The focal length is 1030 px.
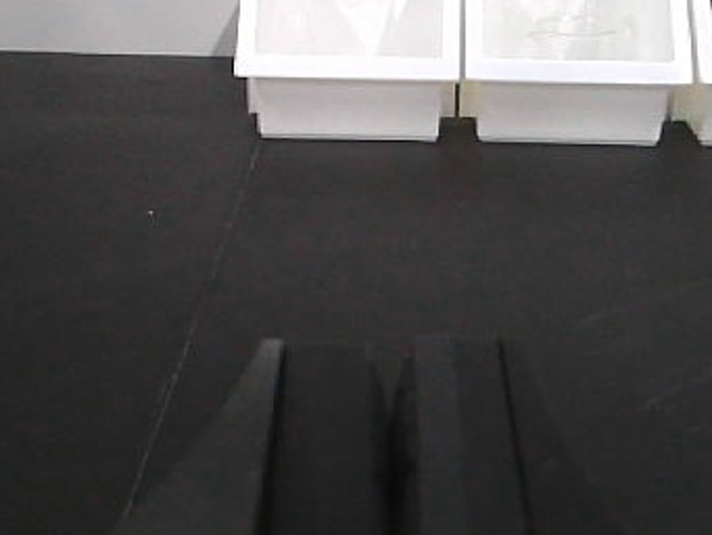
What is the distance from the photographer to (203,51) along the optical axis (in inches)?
34.80

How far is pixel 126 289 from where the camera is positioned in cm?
52.2

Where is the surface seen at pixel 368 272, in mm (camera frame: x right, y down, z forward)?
(6, 3, 538)

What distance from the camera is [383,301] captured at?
51.4cm

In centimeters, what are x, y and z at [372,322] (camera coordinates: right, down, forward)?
(0.8, 2.6, 49.5)

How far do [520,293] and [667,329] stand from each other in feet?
0.237

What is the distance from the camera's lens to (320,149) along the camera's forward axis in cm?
69.1

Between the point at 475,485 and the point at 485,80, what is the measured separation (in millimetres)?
594

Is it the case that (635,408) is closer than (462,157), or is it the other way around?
(635,408)

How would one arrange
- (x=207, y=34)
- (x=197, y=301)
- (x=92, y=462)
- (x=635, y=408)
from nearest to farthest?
(x=92, y=462) < (x=635, y=408) < (x=197, y=301) < (x=207, y=34)

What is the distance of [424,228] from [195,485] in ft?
1.631

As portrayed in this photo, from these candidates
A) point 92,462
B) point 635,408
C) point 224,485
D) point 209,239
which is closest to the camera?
point 224,485

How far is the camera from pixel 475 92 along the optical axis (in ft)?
2.353

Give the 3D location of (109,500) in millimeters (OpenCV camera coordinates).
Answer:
(-88, 82, 387)

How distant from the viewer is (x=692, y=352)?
18.68 inches

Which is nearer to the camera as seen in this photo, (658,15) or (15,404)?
(15,404)

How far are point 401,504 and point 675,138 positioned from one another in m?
0.667

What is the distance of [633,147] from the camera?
27.36 inches

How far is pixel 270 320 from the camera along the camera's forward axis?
49.7 centimetres

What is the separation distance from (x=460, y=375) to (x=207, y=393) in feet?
1.143

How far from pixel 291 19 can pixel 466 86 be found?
142mm

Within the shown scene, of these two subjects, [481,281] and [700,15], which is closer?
[481,281]

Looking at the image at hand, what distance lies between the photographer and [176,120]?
735mm
